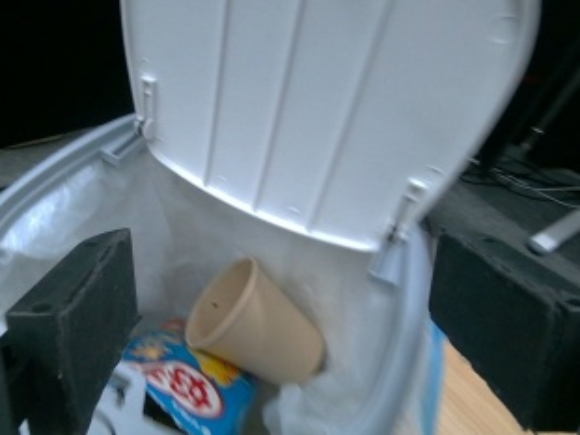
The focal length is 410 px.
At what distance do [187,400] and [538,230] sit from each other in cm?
179.7

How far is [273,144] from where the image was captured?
203mm

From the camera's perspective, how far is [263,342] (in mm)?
263

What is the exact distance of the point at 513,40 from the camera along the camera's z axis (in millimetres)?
148

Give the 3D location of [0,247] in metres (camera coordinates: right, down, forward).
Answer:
(-0.122, 0.013, 0.159)

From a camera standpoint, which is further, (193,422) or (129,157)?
(129,157)

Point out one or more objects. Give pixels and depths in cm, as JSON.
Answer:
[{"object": "blue printed packet", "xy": [193, 389], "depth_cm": 22.5}]

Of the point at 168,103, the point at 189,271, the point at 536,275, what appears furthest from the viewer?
the point at 189,271

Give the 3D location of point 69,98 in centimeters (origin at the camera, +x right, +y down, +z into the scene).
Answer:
(-75.1, -40.9, 131.1)

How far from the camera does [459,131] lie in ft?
0.555

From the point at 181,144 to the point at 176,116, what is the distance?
1.6 cm

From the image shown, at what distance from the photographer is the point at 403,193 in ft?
0.626

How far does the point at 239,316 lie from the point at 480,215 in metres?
1.638

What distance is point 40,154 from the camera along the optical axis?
53.41 inches

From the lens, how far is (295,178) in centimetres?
20.8

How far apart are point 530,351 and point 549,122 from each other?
223.1 cm

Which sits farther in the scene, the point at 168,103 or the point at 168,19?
the point at 168,103

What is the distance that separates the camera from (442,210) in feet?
5.503
